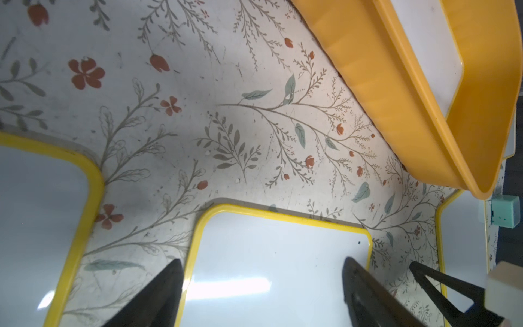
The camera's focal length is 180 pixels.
fingertip plane to the whiteboard located at x=264, y=274	1.6 inches
horizontal and vertical fingertip correction for the whiteboard located at x=264, y=274	0.1 inches right / 2.7 inches down
